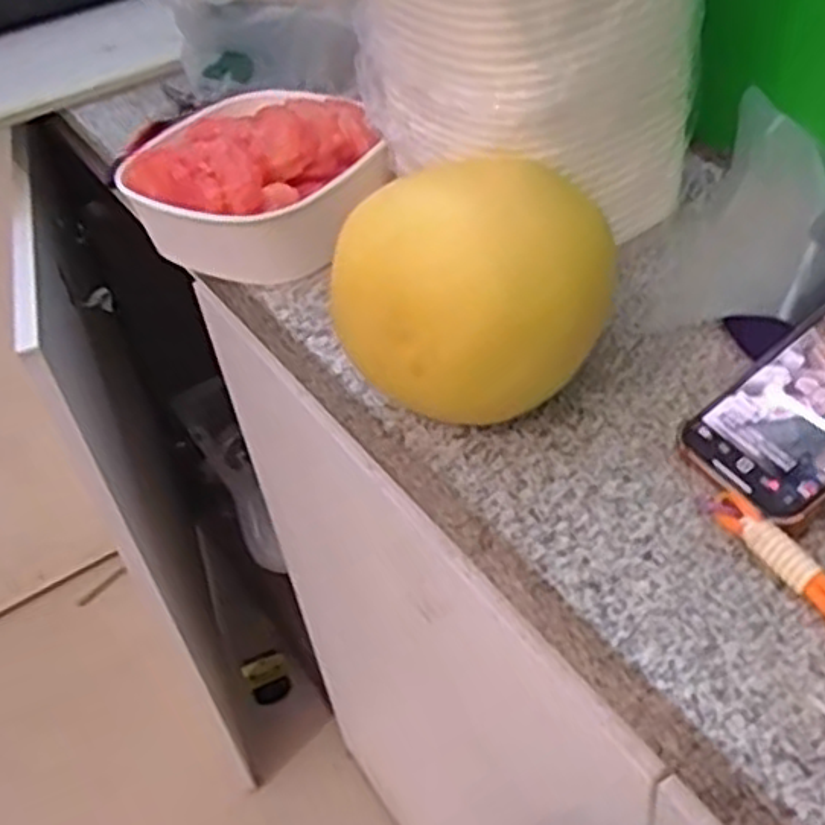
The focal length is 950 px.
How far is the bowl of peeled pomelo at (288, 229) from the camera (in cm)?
59.2
